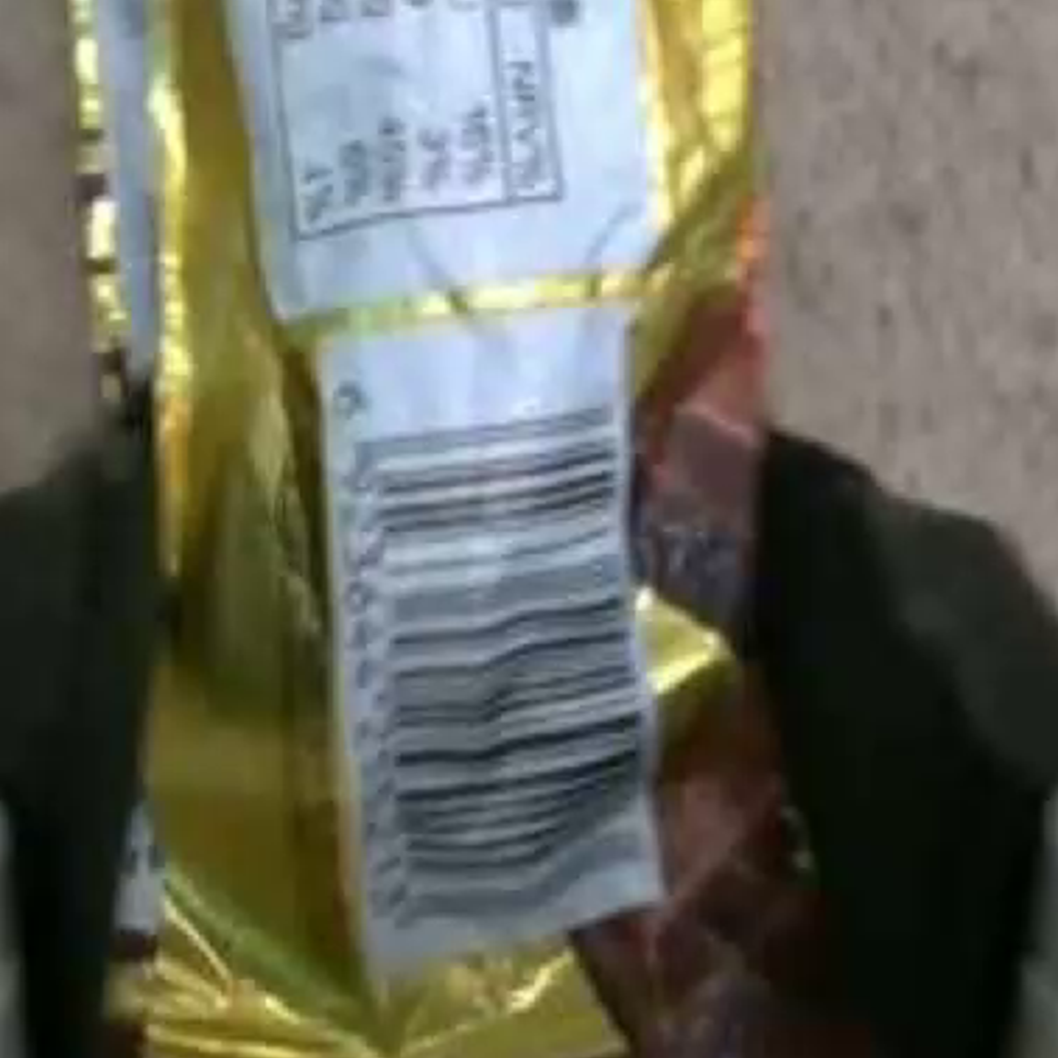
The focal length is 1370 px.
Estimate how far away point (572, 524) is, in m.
0.121
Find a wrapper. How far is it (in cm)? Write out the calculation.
Pixel: (468, 897)
Edges: (103, 367), (755, 348)
Apparent size = sqrt((755 - 103)^2 + (367 - 348)^2) = 652 px
Actual size ≈ 6.0 cm
Depth = focal length * actual size / apparent size = 1370 * 6.0 / 652 = 12.6 cm
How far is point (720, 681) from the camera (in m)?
0.122
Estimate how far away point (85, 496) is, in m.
0.107
